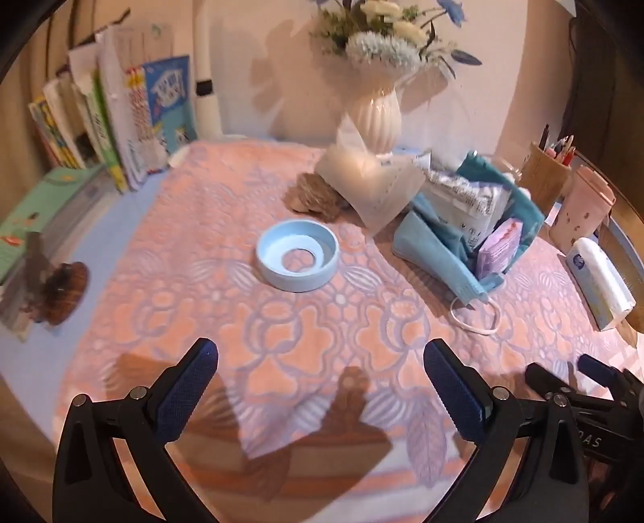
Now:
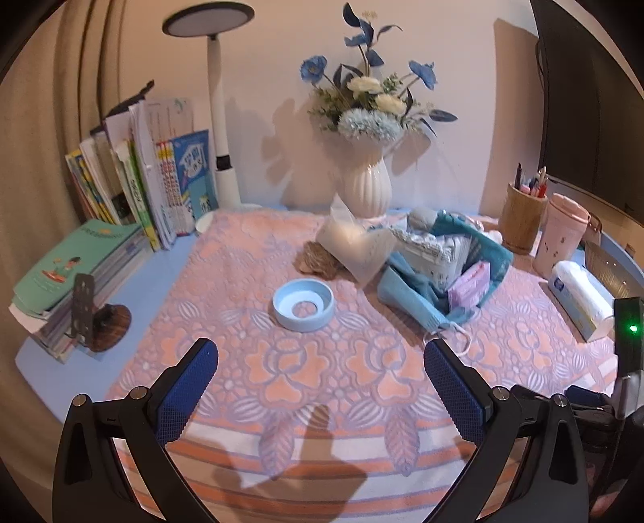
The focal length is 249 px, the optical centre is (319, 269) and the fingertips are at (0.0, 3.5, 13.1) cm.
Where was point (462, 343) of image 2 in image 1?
[490, 317]
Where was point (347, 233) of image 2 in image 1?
[358, 163]
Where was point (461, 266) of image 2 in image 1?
[495, 221]
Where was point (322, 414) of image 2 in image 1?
[326, 413]
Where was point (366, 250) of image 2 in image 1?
[382, 186]
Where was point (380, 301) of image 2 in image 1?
[395, 254]
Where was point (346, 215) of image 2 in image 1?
[358, 141]
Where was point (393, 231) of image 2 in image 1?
[418, 167]
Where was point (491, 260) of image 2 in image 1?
[522, 219]
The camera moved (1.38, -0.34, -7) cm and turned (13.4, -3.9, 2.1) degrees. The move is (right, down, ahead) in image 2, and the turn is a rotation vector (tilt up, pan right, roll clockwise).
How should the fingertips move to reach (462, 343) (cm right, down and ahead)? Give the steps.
Match in image 1: (490, 317)
Lens distortion: too large to triangulate
Estimated depth ≈ 22.6 cm
Right of the camera ≈ 15.3 cm
Down from the camera ≈ 8.0 cm
Offset = (right, down, depth) − fingertips = (15.3, 8.0, 22.6) − (0.0, 3.5, 13.1) = (15.3, 4.5, 9.5) cm
Would closing now pinch that exact spot? no
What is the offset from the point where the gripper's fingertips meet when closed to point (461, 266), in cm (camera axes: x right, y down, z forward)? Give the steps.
Match in image 1: (495, 221)
Lens distortion: too large to triangulate
Estimated depth ≈ 25.2 cm
Right of the camera ≈ 16.2 cm
Down from the camera ≈ -0.4 cm
Offset = (right, down, depth) − fingertips = (16.2, -0.4, 25.2) − (0.0, 3.5, 13.1) = (16.2, -3.9, 12.1) cm
Would closing now pinch that exact spot? no
